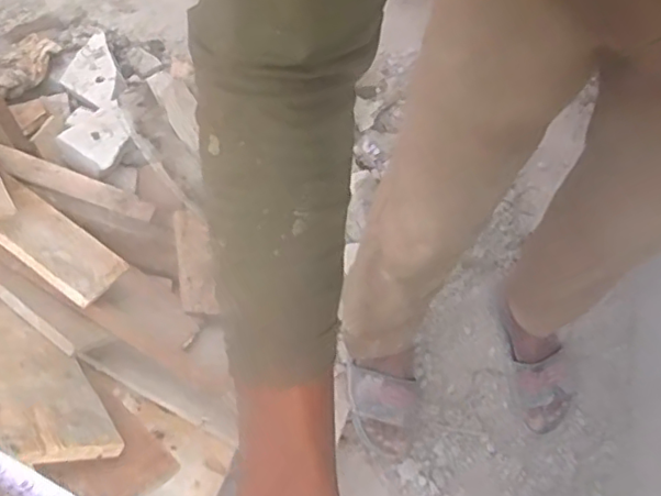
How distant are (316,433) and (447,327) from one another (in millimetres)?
915

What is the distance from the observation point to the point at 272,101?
0.304m

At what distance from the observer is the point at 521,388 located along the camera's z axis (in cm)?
121.4

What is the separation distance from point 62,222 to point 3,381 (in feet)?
1.035

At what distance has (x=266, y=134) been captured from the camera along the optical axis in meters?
0.307

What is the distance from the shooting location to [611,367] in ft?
4.078

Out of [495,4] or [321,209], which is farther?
[495,4]

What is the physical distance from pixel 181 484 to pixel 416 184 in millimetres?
608

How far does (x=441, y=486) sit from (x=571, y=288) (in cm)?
41.9

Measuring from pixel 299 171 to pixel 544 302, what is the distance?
30.41 inches

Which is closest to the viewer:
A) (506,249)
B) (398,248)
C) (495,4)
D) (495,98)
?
(495,4)

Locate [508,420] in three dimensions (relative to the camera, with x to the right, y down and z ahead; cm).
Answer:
(31.6, 30.3, 122.6)

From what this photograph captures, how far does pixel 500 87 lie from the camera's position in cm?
58.1

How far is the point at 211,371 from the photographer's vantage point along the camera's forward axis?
1.066 metres

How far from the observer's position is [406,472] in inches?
45.54

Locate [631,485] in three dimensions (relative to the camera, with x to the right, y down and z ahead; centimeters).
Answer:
(49.7, 38.7, 116.3)

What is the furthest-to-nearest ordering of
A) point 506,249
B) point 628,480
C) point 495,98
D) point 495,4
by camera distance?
point 506,249, point 628,480, point 495,98, point 495,4

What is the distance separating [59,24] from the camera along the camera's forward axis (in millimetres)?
1501

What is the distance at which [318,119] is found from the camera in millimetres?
325

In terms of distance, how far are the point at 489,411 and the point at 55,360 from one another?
2.492 feet

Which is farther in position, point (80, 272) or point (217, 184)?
point (80, 272)

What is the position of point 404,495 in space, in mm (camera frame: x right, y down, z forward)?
(120, 411, 1155)

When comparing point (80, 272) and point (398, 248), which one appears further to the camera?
point (80, 272)
